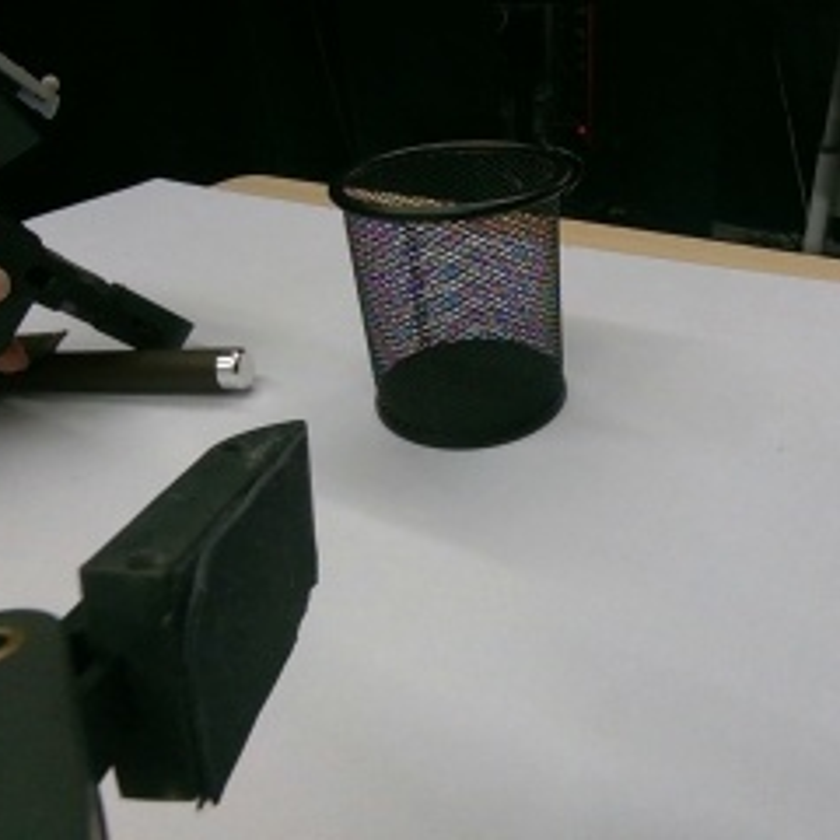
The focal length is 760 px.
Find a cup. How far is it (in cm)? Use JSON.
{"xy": [442, 320], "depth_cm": 27.4}
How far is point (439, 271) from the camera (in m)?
0.262
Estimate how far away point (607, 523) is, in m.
0.264
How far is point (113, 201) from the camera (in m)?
0.605
